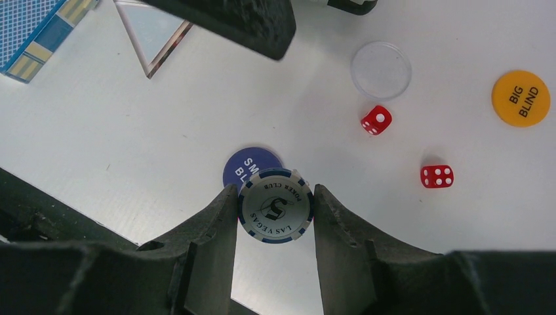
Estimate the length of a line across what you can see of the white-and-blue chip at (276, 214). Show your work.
Actual size ≈ 3.9 cm
Endpoints: (276, 168), (276, 243)
Apparent size = 243 - 168 = 75 px
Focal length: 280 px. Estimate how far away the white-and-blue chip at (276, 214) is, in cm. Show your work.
Distance from the camera = focal length × actual size / apparent size = 280 × 3.9 / 75 = 14.6 cm
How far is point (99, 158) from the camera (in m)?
0.218
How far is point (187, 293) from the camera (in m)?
0.054
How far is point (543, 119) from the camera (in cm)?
23.9
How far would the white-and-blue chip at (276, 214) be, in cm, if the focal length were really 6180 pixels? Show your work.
Distance from the camera = focal length × actual size / apparent size = 6180 × 3.9 / 75 = 321.4 cm
